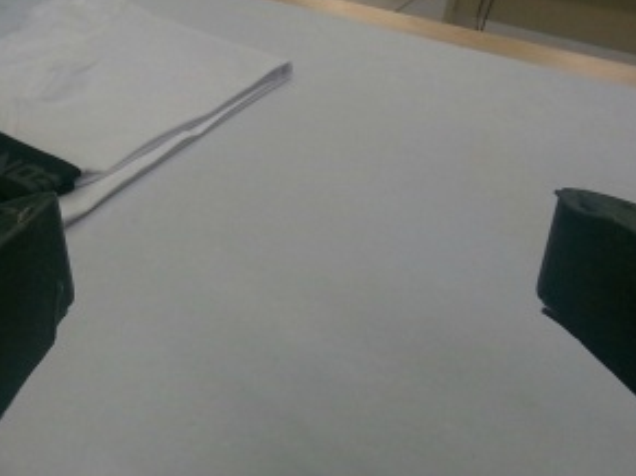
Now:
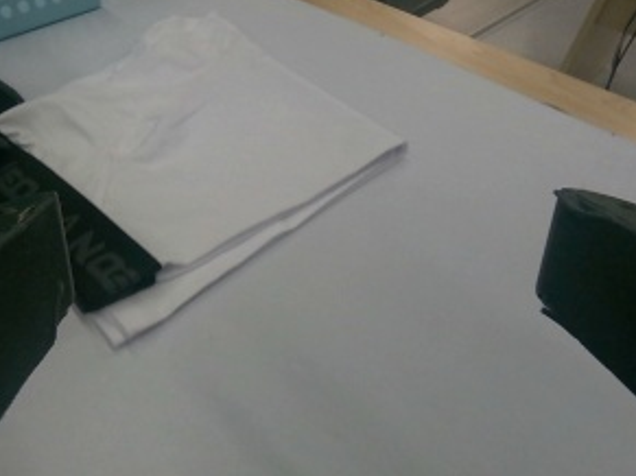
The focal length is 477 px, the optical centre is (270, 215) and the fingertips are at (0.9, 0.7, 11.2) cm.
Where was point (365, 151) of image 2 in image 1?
[255, 72]
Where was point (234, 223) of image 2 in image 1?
[144, 135]
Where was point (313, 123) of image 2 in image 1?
[206, 58]
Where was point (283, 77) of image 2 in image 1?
[174, 29]
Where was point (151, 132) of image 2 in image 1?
[54, 79]
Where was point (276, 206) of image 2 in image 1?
[180, 119]
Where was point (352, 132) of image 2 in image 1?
[242, 60]
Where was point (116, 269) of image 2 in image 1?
[37, 174]
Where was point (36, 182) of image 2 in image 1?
out of view
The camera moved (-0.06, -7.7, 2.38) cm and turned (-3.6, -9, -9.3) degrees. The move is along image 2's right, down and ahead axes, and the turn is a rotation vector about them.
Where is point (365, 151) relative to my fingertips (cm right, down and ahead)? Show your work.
Same point in image 1: (255, 72)
Lens distortion: small
Without the rotation = (255, 72) rotated by (3.6, 9, 9.3) degrees = (357, 43)
Disparity in y = 43 - 151 = -108 px
Pixels from centre = 43 - 215 = -172 px
Depth = (focal length · move down - pixels from centre · move ahead) / disparity = (477 · (-7.7) - (-172) · 2.38) / (-108) = (-3672.9 - (-409.36)) / (-108) = -3263.54 / (-108) = 30.2 cm
Right of the camera = (x - centre x) · depth / focal length = (365 - 270) · 30.2 / 477 = 6.0 cm
Down from the camera = (y - centre y) · depth / focal length = (151 - 215) · 30.2 / 477 = -4.1 cm
From the fingertips = (right, down, depth) - fingertips = (6.0, -4.1, 30.2) - (0.9, 0.7, 11.2) = (5.1, -4.8, 19.0) cm
Is that point where the fingertips would close? no
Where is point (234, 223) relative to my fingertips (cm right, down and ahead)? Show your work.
Same point in image 1: (144, 135)
Lens distortion: small
Without the rotation = (144, 135) rotated by (3.6, 9, 9.3) degrees = (237, 93)
Disparity in y = 93 - 223 = -130 px
Pixels from centre = 93 - 215 = -122 px
Depth = (focal length · move down - pixels from centre · move ahead) / disparity = (477 · (-7.7) - (-122) · 2.38) / (-130) = (-3672.9 - (-290.36)) / (-130) = -3382.54 / (-130) = 26.0 cm
Right of the camera = (x - centre x) · depth / focal length = (234 - 270) · 26.0 / 477 = -2.0 cm
Down from the camera = (y - centre y) · depth / focal length = (223 - 215) · 26.0 / 477 = 0.4 cm
From the fingertips = (right, down, depth) - fingertips = (-2.0, 0.4, 26.0) - (0.9, 0.7, 11.2) = (-2.9, -0.3, 14.8) cm
Is that point where the fingertips would close? no
